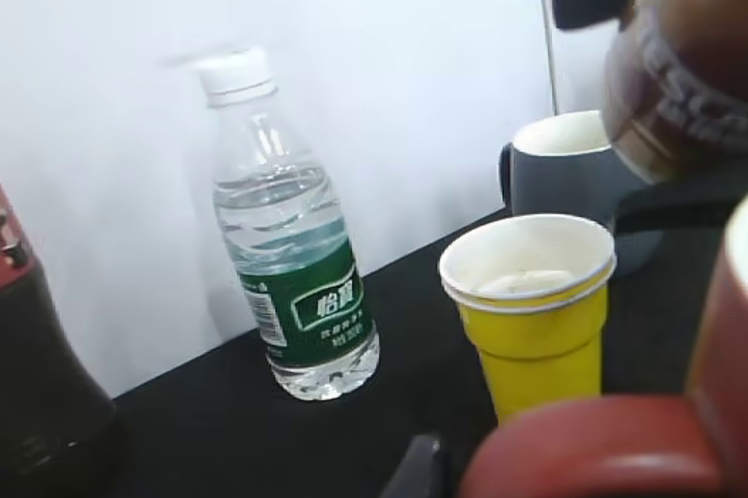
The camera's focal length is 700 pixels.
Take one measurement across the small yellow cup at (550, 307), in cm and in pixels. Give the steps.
Physical span ~ 5.9 cm
Opposite edges: (466, 331), (607, 291)
Span in pixels = sqrt((607 - 466)**2 + (331 - 291)**2) = 147 px
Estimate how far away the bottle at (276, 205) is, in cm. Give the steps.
Physical span ~ 17.4 cm
Opposite edges: (226, 55), (340, 395)
Span in pixels = sqrt((340 - 226)**2 + (395 - 55)**2) = 359 px
Depth = focal length * physical span / span in pixels = 700 * 17.4 / 359 = 33.9 cm
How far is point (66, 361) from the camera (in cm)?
32.2
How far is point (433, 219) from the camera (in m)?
0.524
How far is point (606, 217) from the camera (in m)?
0.408
